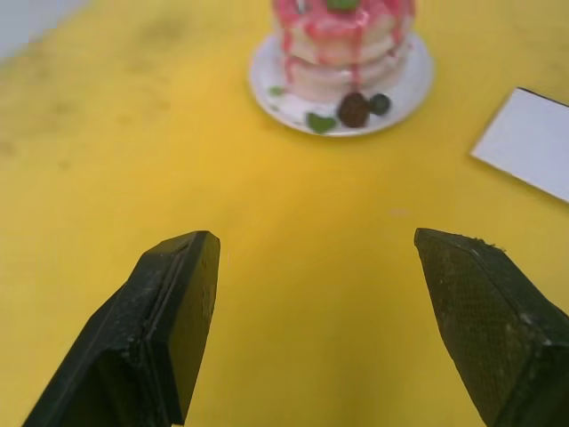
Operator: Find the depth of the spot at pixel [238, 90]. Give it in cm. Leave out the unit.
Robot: 24.2
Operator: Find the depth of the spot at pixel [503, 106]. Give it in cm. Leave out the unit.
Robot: 20.5
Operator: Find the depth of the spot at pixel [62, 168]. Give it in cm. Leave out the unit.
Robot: 22.8
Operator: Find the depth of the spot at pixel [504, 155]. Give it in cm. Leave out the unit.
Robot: 19.1
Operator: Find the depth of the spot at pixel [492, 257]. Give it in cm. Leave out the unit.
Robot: 7.4
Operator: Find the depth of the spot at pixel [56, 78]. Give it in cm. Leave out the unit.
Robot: 26.8
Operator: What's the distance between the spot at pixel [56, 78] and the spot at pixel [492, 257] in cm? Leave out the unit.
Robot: 31.4
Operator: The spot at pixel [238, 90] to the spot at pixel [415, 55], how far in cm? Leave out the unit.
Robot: 11.9
